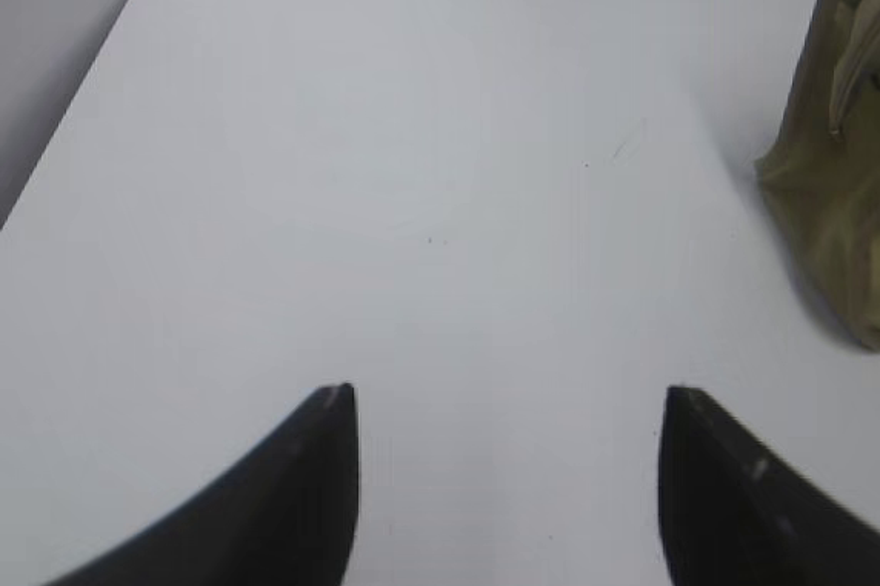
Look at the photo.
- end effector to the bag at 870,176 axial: 292 mm
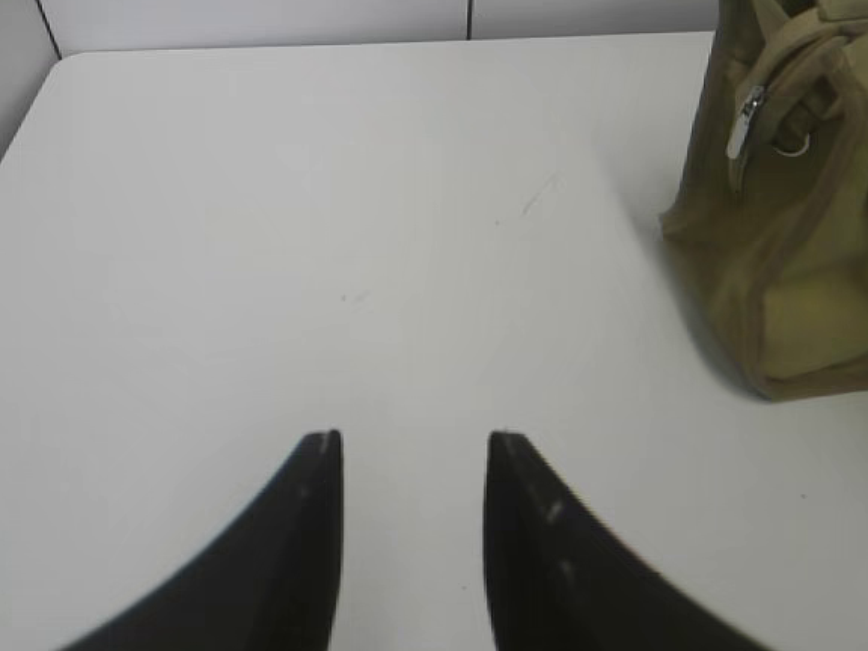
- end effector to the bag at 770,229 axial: 288 mm
